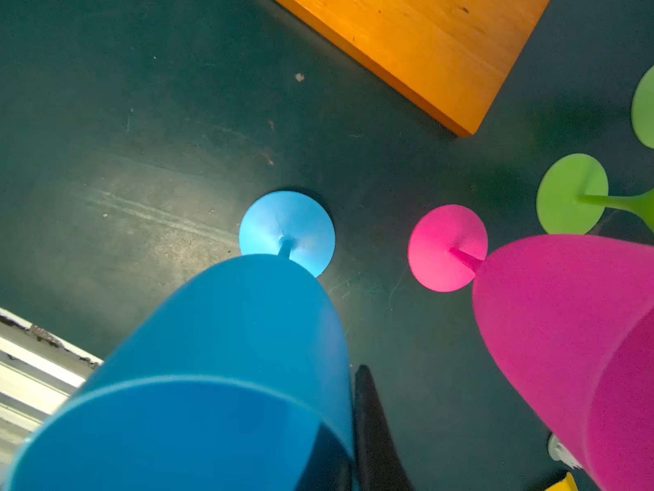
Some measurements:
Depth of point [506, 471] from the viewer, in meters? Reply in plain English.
The depth of point [506, 471] is 0.31 meters.
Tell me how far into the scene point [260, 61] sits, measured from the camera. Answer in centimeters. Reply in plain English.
Measured from the camera, point [260, 61] is 20 centimeters away.
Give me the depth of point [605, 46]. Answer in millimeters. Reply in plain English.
The depth of point [605, 46] is 213 millimeters.
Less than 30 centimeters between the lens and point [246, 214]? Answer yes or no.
yes
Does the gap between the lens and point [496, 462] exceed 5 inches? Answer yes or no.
yes
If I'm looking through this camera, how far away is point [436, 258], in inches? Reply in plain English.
Looking through the camera, point [436, 258] is about 10 inches away.
